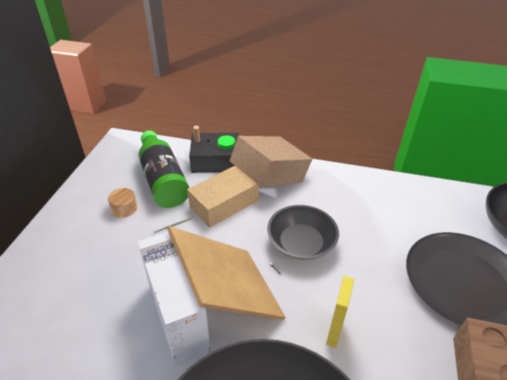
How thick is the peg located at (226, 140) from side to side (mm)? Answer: 29 mm
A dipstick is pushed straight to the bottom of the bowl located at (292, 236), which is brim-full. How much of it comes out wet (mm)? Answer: 22 mm
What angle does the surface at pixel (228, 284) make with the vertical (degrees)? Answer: 46 degrees
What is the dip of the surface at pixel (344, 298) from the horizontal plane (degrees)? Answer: 0 degrees
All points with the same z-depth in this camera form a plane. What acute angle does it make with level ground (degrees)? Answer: 48 degrees
